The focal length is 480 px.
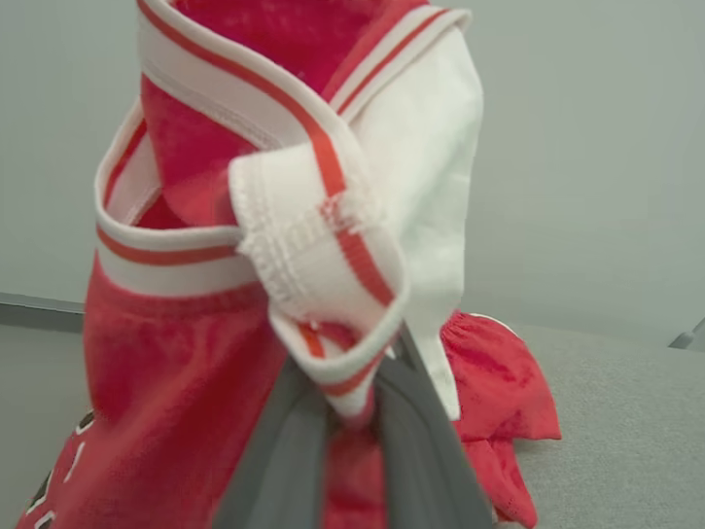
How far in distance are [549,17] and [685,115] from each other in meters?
0.283

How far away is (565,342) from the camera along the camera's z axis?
523 millimetres

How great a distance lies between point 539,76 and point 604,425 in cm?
44.2

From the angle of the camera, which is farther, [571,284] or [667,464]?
[571,284]

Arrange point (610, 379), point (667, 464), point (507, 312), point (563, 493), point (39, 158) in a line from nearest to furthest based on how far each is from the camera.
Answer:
point (563, 493) → point (667, 464) → point (610, 379) → point (39, 158) → point (507, 312)

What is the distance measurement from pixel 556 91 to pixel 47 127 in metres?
0.636

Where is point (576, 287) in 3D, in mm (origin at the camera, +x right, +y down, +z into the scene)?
(391, 40, 849)

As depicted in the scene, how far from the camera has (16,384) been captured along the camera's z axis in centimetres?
59.5

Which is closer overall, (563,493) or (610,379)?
(563,493)

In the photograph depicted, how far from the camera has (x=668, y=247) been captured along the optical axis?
84.7cm

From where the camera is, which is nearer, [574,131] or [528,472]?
[528,472]

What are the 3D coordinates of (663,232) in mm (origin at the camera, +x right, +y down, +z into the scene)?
(527, -53, 827)

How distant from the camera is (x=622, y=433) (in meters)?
0.409

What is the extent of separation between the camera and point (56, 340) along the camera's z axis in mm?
679

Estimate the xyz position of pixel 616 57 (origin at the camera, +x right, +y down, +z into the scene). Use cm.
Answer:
(34.0, -26.7, 64.0)

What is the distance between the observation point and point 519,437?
32.4 cm

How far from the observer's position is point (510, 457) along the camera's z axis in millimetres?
312

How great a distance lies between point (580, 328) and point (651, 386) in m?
0.421

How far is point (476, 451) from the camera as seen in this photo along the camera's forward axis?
29.1cm

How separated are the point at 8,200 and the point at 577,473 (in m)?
0.686

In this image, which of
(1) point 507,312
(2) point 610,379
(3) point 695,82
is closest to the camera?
(2) point 610,379

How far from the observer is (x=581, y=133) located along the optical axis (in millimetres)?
692

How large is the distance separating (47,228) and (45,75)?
0.194 meters
